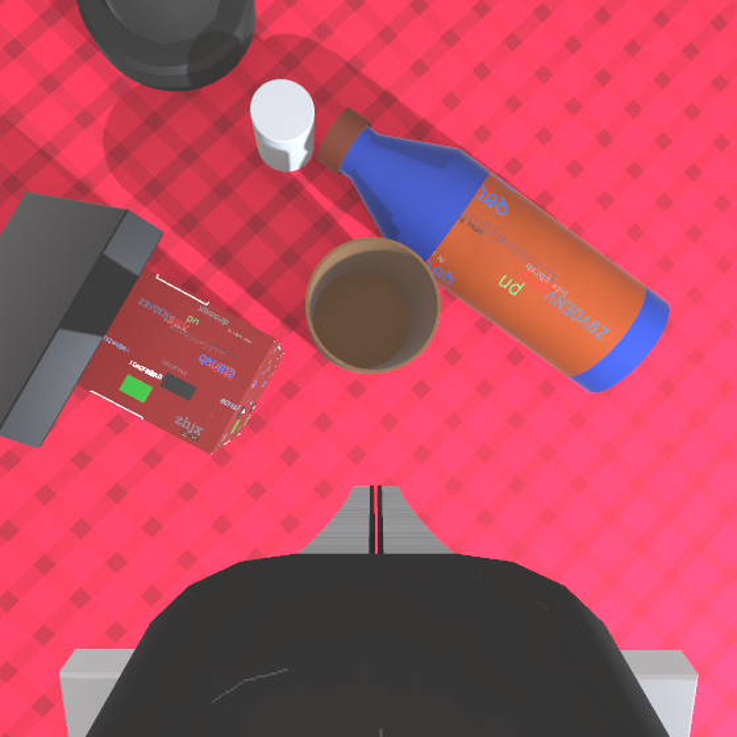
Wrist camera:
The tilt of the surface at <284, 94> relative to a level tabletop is 0 degrees.
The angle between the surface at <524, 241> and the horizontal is 3 degrees.
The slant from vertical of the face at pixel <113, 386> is 90 degrees.
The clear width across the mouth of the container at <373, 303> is 0.06 m.
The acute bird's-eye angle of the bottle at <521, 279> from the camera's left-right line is 35 degrees.
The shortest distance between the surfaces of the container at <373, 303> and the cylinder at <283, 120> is 0.06 m.
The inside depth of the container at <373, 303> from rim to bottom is 0.06 m.
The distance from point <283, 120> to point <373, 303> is 0.10 m.
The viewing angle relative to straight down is 6 degrees.
